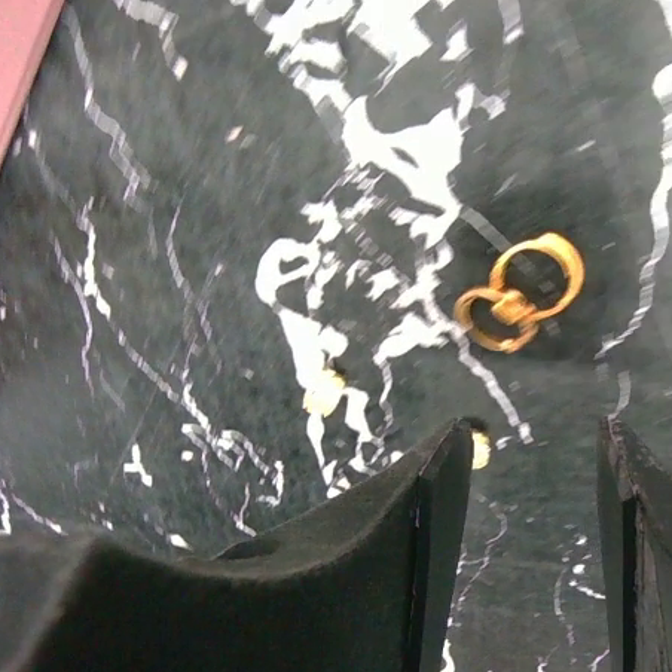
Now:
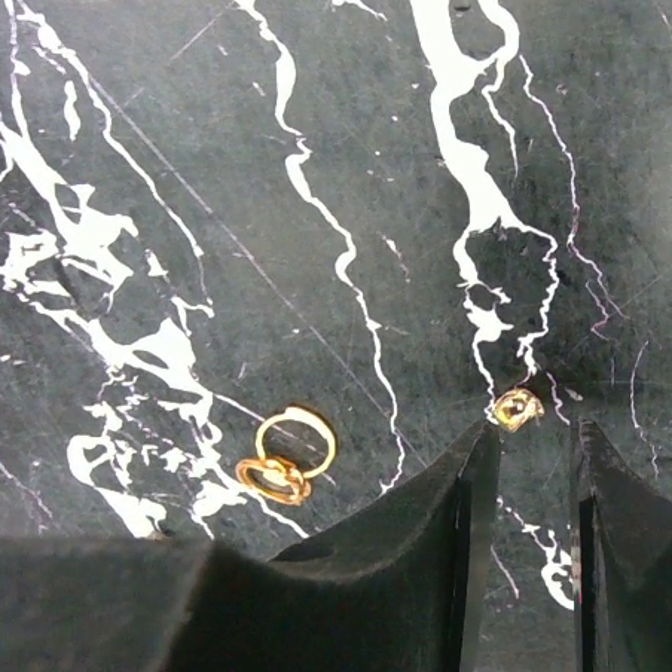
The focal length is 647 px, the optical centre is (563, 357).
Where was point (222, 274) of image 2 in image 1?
[528, 67]
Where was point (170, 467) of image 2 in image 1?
[373, 293]
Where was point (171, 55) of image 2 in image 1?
out of view
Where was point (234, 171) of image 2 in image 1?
out of view
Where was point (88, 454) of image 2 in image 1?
[284, 265]
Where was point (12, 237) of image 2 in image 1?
out of view
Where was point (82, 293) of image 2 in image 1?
[357, 67]
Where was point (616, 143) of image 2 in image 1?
out of view
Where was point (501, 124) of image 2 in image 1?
out of view
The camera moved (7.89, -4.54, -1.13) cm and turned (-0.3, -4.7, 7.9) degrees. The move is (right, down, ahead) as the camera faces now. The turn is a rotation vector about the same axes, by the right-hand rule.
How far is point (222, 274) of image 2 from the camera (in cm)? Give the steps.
Match in image 1: (528, 67)
Lens distortion: small
With the camera's turn undone = (528, 67) rotated by (0.3, 4.7, -7.9) degrees = (541, 68)
Shift in x = 541 - 222 = 319 px
Pixels from centre = 541 - 563 = -22 px
Depth = (focal length * move right - pixels from centre * move ahead) / shift = (647 * 7.89 - (-22) * (-1.13)) / 319 = (5104.83 - 24.86) / 319 = 5079.97 / 319 = 15.9 cm
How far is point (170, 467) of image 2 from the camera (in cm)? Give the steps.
Match in image 1: (373, 293)
Lens distortion: small
With the camera's turn undone = (373, 293) rotated by (0.3, 4.7, -7.9) degrees = (422, 314)
Shift in x = 422 - 170 = 252 px
Pixels from centre = 422 - 563 = -141 px
Depth = (focal length * move right - pixels from centre * move ahead) / shift = (647 * 7.89 - (-141) * (-1.13)) / 252 = (5104.83 - 159.33) / 252 = 4945.5 / 252 = 19.6 cm
